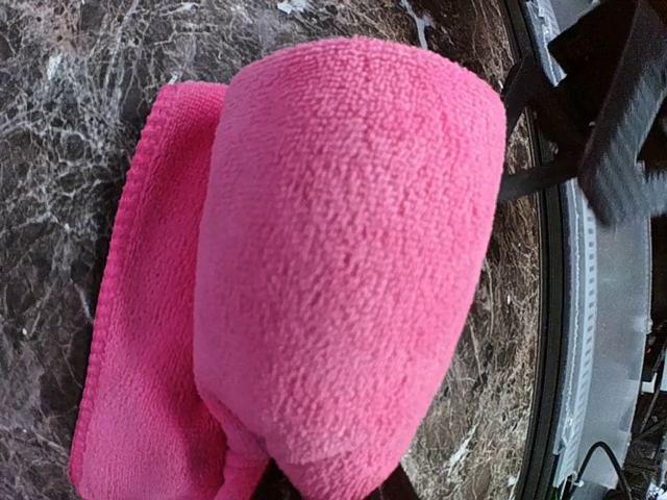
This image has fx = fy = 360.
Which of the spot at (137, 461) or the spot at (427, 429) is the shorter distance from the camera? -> Should be the spot at (137, 461).
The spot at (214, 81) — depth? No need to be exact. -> Roughly 11 cm.
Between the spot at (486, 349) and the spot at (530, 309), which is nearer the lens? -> the spot at (486, 349)
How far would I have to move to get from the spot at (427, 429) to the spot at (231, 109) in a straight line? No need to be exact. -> That's roughly 16 cm.
